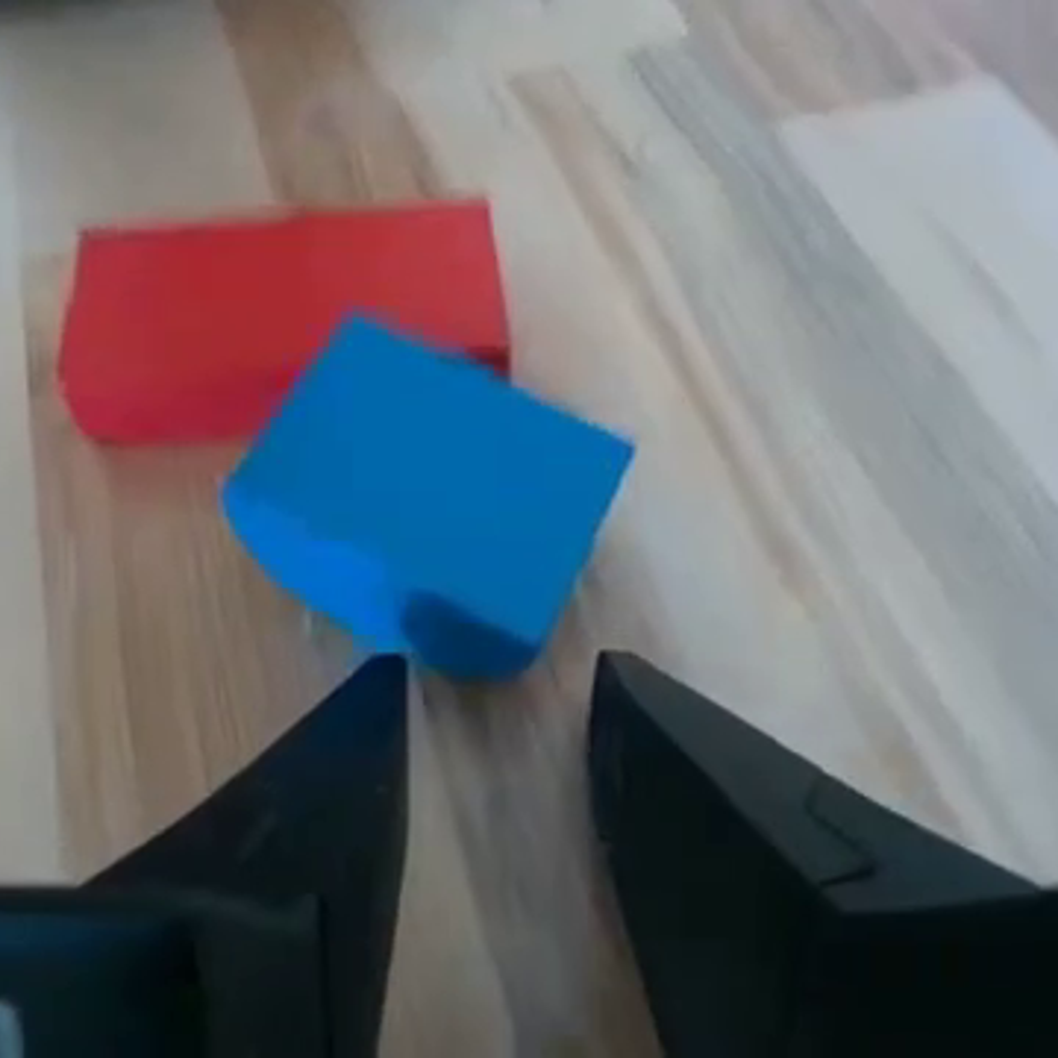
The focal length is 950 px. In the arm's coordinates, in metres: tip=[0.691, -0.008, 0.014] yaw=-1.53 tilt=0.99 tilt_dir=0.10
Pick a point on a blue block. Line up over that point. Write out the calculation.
Blue block: at (430, 506)
Spot straight below the gripper: (505, 693)
Gap right in the image ~ -0.007 m
Gap up in the image ~ 0.003 m
Image right, in the arm's axes = (cos(yaw), sin(yaw)) = (cos(-1.53), sin(-1.53)) = (0.041, -0.999)
Image up, in the arm's axes = (-sin(yaw), cos(yaw)) = (0.999, 0.041)
Move = gap right * image right + gap up * image up = -0.007 * (0.041, -0.999) + 0.003 * (0.999, 0.041) = (0.003, 0.007) m
New position = tip + move = (0.691, -0.008) + (0.003, 0.007) = (0.694, -0.001) m
Length of the move = sqrt(0.003**2 + 0.007**2) = 0.008 m
Lined up before the move (within 0.02 m)? 0.008 < 0.02, so yes
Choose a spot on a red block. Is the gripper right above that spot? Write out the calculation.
Red block: at (283, 310)
Spot straight below the gripper: (505, 693)
Gap right in the image ~ -0.024 m
Gap up in the image ~ 0.036 m
Image right, in the arm's axes = (cos(yaw), sin(yaw)) = (cos(-1.53), sin(-1.53)) = (0.041, -0.999)
Image up, in the arm's axes = (-sin(yaw), cos(yaw)) = (0.999, 0.041)
Move = gap right * image right + gap up * image up = -0.024 * (0.041, -0.999) + 0.036 * (0.999, 0.041) = (0.035, 0.025) m
New position = tip + move = (0.691, -0.008) + (0.035, 0.025) = (0.726, 0.017) m
Length of the move = sqrt(0.035**2 + 0.025**2) = 0.043 m
Lined up (within 0.02 m)? 0.043 >= 0.02, so no
